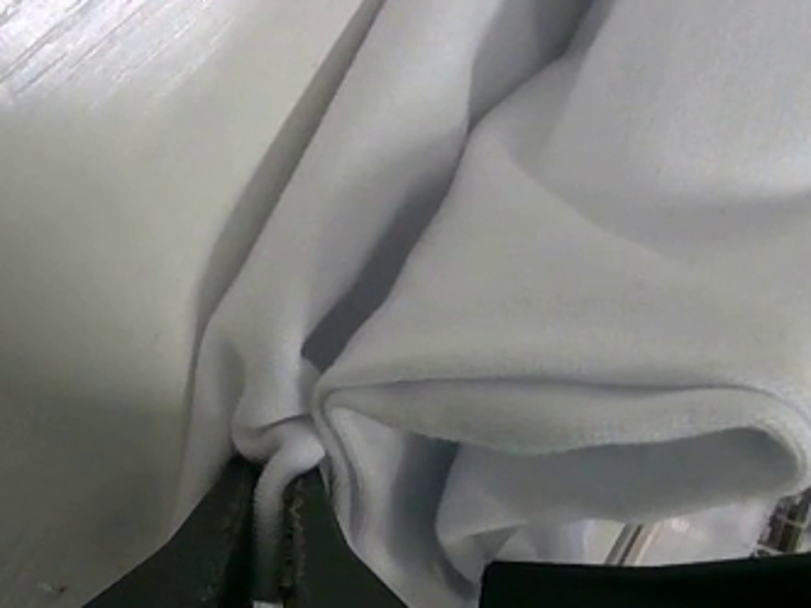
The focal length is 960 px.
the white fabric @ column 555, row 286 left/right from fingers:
Right: 4.1 cm
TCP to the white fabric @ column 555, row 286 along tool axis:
1.4 cm
